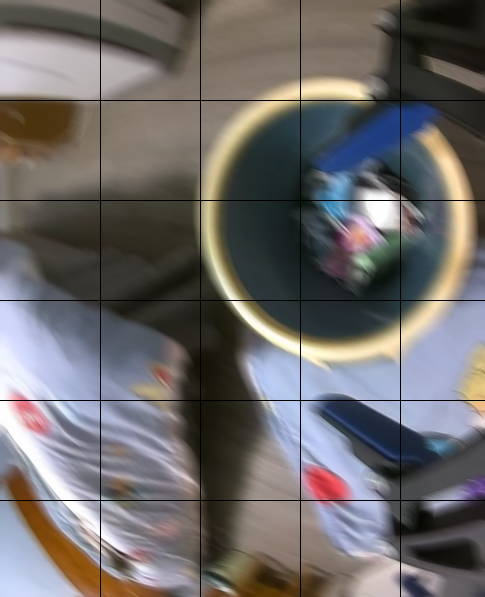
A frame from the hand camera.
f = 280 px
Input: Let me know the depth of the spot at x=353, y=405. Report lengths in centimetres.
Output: 9.9
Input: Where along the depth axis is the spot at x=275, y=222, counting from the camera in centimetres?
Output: 36.5
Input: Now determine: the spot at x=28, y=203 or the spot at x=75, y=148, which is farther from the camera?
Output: spot at x=28, y=203
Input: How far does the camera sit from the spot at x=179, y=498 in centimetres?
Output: 59.9
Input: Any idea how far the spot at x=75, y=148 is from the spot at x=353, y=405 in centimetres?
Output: 129.6
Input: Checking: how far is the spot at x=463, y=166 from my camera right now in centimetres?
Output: 30.6
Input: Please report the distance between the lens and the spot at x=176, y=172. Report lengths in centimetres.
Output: 63.0
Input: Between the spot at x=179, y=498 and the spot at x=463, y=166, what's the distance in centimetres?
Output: 98.0
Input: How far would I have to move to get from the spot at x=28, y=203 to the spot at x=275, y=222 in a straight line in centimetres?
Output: 195.3
